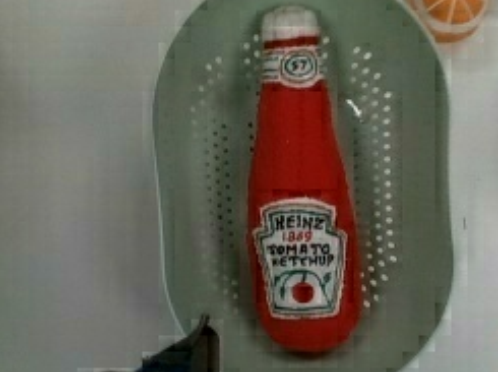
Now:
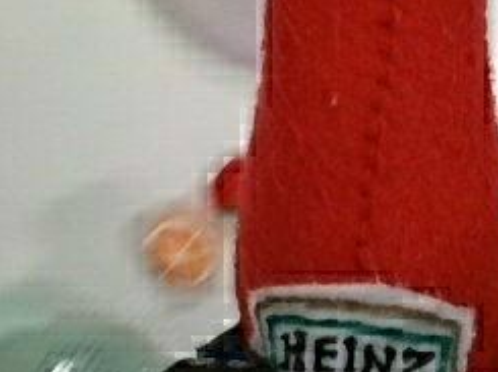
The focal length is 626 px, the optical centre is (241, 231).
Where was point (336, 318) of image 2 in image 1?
moved
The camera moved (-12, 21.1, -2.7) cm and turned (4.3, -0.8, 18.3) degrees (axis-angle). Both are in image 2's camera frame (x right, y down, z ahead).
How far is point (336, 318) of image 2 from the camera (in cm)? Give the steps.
Same point in image 1: it moved, so can't triangulate
Depth by eye ≈ 11.3 cm
